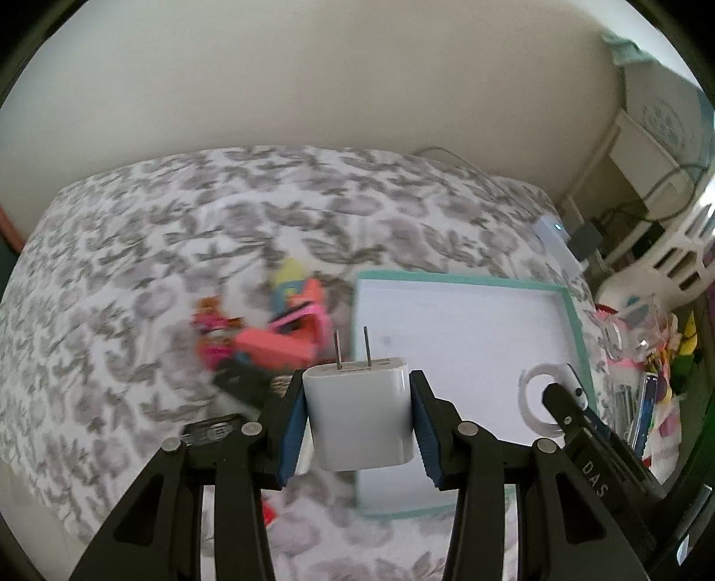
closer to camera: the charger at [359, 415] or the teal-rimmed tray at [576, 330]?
The charger

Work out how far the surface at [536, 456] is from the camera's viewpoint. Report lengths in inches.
2.4 inches

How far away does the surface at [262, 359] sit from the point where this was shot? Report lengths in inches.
8.9 inches

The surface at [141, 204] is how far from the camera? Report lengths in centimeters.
34.7 centimeters

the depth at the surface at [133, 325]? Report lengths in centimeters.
25.5 centimeters

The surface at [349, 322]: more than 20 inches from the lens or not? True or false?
False

